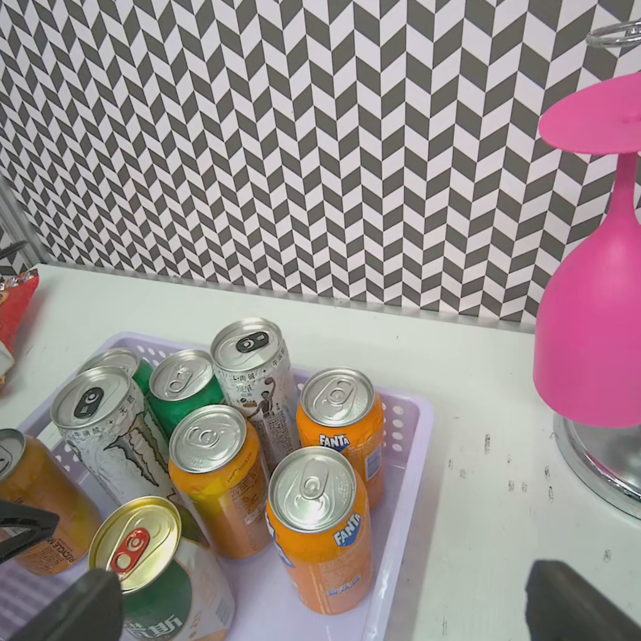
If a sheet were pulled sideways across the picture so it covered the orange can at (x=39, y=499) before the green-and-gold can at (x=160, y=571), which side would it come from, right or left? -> left
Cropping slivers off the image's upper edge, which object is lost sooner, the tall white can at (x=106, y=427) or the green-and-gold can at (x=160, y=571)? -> the tall white can
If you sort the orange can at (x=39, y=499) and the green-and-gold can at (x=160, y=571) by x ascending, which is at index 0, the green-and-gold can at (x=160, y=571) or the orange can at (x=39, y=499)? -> the orange can
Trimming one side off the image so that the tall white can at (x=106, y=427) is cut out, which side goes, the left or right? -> left
